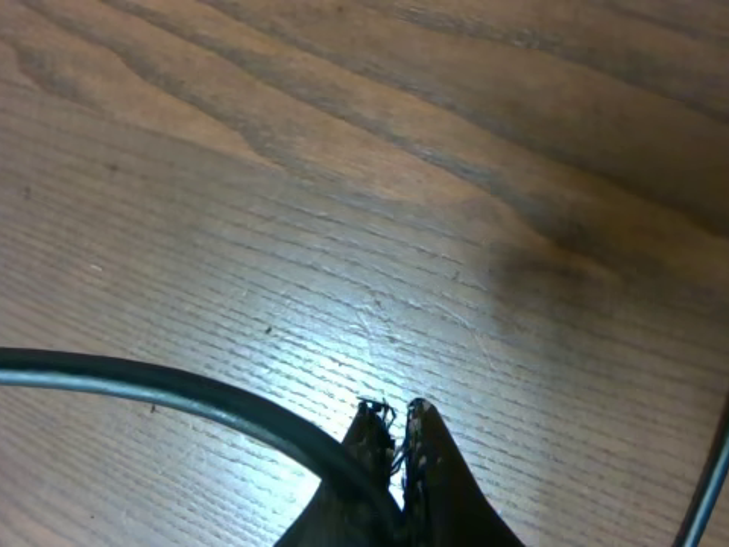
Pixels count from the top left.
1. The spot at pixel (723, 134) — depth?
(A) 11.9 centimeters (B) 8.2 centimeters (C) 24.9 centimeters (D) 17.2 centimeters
(A) 11.9 centimeters
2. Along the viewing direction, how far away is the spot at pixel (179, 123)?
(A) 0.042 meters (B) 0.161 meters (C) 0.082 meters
(B) 0.161 meters
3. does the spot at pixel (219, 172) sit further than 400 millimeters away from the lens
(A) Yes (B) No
(B) No
